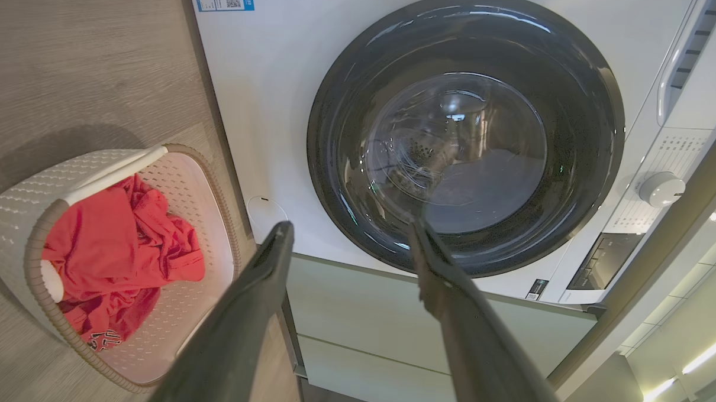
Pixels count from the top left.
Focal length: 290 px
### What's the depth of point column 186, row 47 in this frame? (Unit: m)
about 0.502 meters

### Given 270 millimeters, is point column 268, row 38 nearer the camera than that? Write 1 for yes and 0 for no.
0

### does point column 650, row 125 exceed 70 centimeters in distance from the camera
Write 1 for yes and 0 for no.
0

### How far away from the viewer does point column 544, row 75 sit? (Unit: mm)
about 362 millimeters

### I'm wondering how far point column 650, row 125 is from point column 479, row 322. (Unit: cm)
about 49.1 centimeters

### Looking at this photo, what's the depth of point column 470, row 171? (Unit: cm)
about 50.4 centimeters

